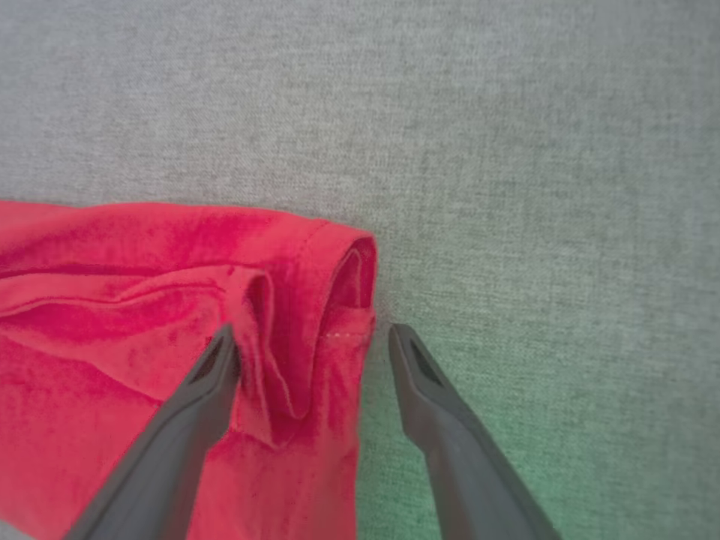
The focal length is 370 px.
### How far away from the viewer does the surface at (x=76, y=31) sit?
The camera is 15.5 cm from the surface at (x=76, y=31).

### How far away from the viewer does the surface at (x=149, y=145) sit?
The camera is 13.5 cm from the surface at (x=149, y=145).

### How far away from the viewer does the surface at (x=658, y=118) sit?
The camera is 12.0 cm from the surface at (x=658, y=118).

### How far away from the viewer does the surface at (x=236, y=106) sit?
The camera is 13.4 cm from the surface at (x=236, y=106).

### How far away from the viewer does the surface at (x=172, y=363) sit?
The camera is 10.9 cm from the surface at (x=172, y=363).

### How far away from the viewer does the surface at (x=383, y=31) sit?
The camera is 13.5 cm from the surface at (x=383, y=31).

